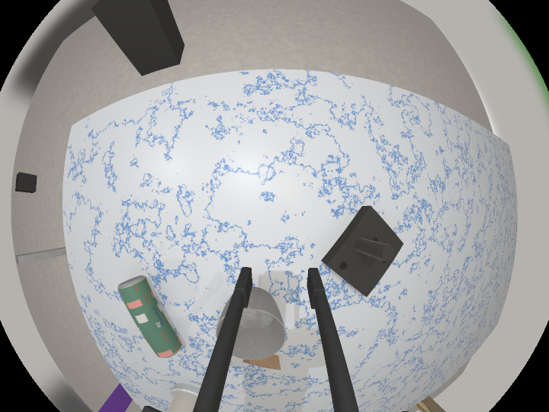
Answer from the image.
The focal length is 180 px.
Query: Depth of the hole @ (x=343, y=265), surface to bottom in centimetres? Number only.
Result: 1.7
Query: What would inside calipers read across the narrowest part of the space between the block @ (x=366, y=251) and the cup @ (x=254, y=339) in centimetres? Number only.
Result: 8.6
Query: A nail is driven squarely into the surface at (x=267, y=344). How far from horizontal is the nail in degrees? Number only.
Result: 2
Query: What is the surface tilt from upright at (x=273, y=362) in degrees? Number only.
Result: 0
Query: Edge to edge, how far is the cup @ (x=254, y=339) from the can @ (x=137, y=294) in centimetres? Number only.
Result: 9.8
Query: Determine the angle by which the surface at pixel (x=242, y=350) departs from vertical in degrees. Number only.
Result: 1
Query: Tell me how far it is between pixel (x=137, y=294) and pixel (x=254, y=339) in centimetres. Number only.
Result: 17.8
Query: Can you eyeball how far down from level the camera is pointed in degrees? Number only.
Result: 85
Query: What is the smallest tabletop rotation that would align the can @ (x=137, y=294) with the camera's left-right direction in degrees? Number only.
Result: 70
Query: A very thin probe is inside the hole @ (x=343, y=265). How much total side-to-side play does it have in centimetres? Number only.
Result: 1.3
